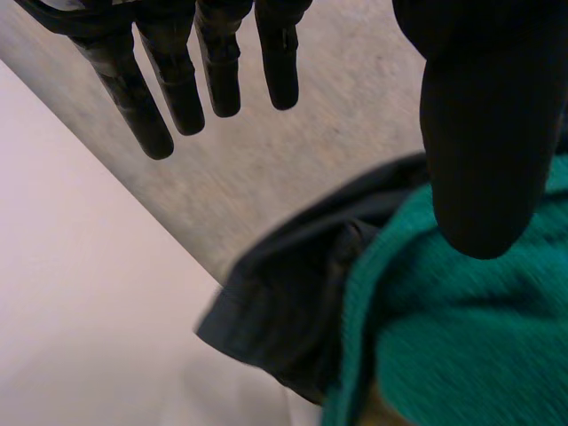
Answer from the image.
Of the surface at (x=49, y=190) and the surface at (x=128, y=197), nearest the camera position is the surface at (x=49, y=190).
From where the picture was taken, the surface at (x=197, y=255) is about 53.1 centimeters away.
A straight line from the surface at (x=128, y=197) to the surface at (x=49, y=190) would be 11.0 centimeters long.
